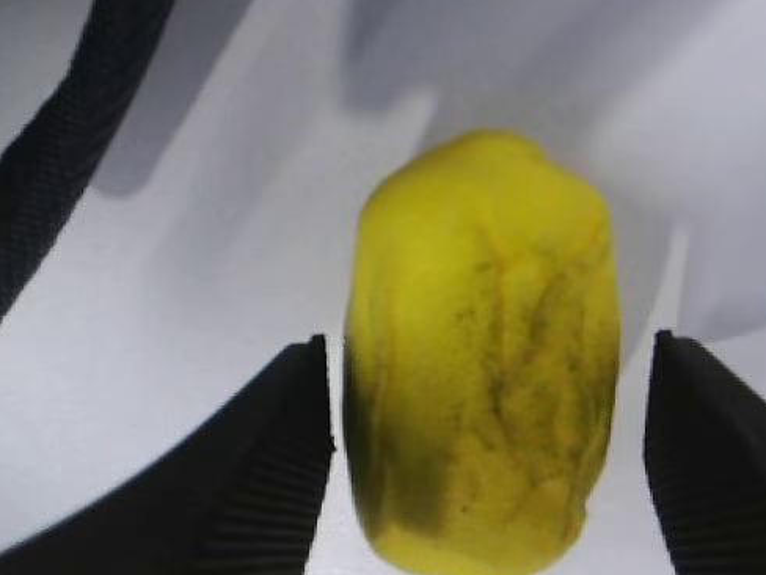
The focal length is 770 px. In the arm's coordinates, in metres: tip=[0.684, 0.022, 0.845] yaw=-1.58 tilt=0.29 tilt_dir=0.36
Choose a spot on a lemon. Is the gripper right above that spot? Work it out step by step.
Lemon: at (482, 343)
Where the gripper would land: (484, 394)
Error right in the picture: about 0.001 m
Error up in the picture: about 0.011 m
Picture right, in the arm's axes = (cos(yaw), sin(yaw)) = (cos(-1.58), sin(-1.58)) = (-0.009, -1.000)
Picture up, in the arm's axes = (-sin(yaw), cos(yaw)) = (1.000, -0.009)
Move = error right * picture right + error up * picture up = 0.001 * (-0.009, -1.000) + 0.011 * (1.000, -0.009) = (0.011, -0.001) m
Goal = tip + move = (0.684, 0.022) + (0.011, -0.001) = (0.695, 0.021) m
Length of the move = sqrt(0.011^2 + (-0.001)^2) = 0.011 m
Lined up (within 0.02 m)? 0.011 < 0.02, so yes
